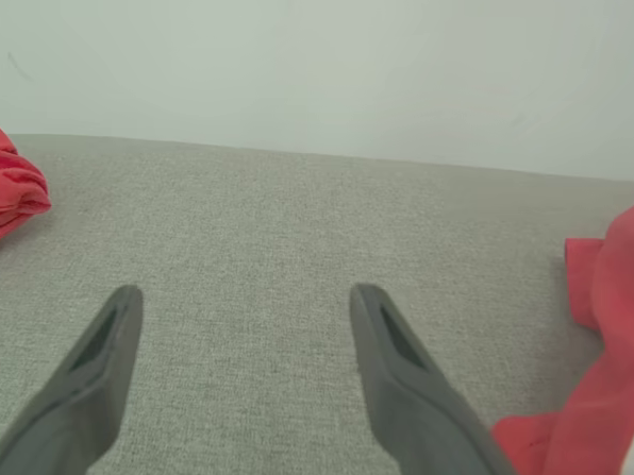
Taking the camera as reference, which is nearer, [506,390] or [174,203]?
[506,390]

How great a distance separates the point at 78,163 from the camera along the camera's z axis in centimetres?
39.5

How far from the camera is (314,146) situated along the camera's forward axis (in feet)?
2.122

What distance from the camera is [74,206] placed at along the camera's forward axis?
33.0 cm

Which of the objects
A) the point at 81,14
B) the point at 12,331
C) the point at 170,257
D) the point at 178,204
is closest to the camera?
the point at 12,331

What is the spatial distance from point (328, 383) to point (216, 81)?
1.548 feet

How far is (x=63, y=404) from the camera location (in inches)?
2.83

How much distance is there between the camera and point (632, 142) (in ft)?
2.206

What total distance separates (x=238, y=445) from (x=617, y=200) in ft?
1.236

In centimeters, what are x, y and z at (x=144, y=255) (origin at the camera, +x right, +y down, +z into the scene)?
(-9.9, 1.0, 28.7)

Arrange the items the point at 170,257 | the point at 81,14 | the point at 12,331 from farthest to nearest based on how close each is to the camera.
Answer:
the point at 81,14 > the point at 170,257 > the point at 12,331

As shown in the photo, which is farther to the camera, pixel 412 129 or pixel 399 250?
pixel 412 129

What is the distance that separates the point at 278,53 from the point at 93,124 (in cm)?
24.0

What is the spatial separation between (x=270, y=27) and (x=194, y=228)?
355 millimetres

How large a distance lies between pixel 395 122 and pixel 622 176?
0.290m

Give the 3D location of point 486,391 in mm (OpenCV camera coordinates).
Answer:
(74, 68, 233)

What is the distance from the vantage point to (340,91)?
24.58 inches

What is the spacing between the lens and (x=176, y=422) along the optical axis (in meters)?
0.198

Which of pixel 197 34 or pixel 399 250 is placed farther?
pixel 197 34

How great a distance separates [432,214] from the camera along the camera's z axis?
371mm

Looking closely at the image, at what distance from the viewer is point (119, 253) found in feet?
0.940

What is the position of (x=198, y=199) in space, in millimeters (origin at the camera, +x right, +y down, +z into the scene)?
(-82, -26, 355)
